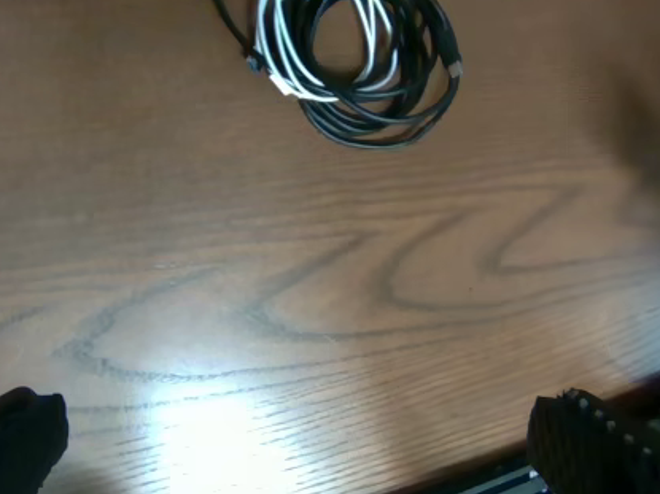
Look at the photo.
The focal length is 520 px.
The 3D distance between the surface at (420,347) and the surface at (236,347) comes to 142 millimeters.
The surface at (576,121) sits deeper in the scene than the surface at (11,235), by 141 millimeters.
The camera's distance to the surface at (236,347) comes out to 347 millimeters.
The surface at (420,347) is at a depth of 399 millimeters.
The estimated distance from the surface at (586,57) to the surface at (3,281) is 460 millimeters.
